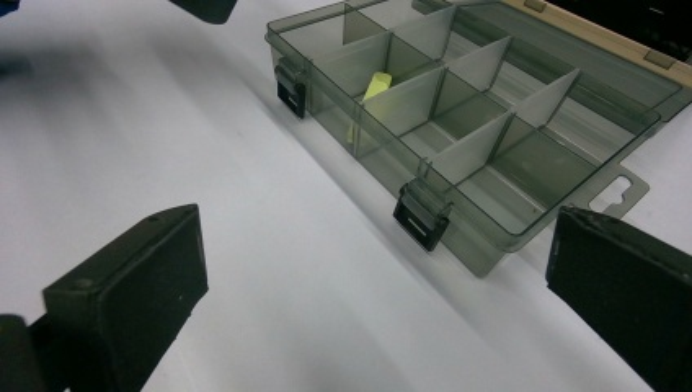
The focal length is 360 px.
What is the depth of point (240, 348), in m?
0.147
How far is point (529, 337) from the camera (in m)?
0.154
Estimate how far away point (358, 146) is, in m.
0.201
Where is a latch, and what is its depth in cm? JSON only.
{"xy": [423, 208], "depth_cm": 16.1}
